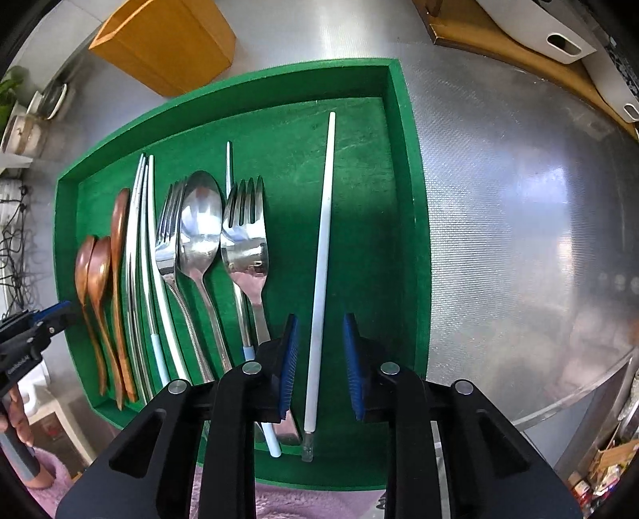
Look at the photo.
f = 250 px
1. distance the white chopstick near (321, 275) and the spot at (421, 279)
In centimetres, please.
About 5.5 cm apart.
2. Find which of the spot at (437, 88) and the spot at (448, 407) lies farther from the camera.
Probably the spot at (437, 88).
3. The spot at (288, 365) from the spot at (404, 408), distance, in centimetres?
They're about 4.6 cm apart.
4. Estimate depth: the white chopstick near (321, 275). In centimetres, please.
13.4 cm or so.
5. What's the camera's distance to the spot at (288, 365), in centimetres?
The camera is 8.6 cm from the spot at (288, 365).
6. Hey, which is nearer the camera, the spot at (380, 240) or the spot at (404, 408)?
It's the spot at (404, 408).
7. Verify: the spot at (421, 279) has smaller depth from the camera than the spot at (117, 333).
yes
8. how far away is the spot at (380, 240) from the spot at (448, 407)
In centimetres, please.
That's roughly 9.2 cm.
